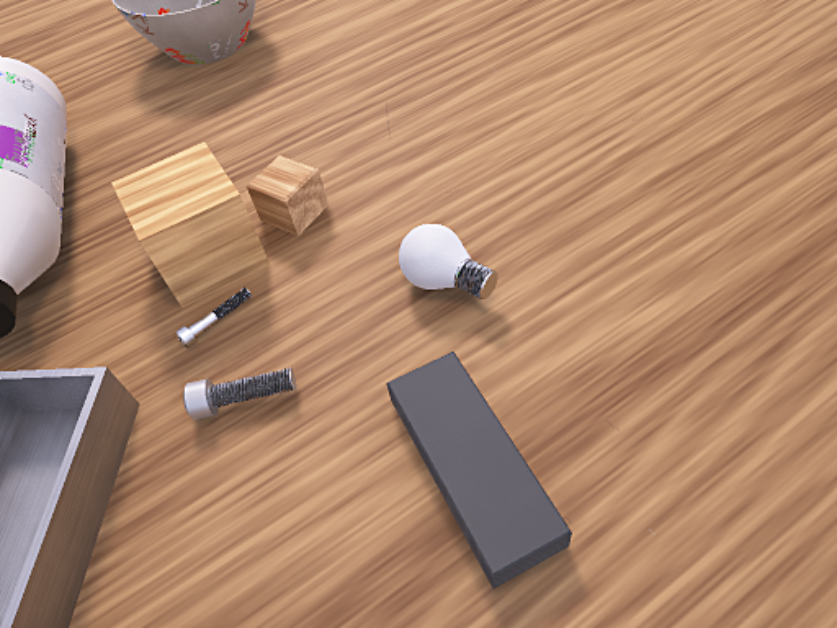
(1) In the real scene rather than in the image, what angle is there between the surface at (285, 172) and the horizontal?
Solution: ~0°
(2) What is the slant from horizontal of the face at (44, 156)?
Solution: ~76°
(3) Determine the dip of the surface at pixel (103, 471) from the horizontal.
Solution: ~90°
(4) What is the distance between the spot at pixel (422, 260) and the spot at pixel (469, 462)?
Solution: ~91 mm
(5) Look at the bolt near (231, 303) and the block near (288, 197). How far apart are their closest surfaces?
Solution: ~41 mm
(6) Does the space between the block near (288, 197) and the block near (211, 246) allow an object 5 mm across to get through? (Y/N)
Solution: Y
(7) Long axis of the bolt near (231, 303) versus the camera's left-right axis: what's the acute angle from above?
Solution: ~44°
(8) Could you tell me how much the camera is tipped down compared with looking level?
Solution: ~52°
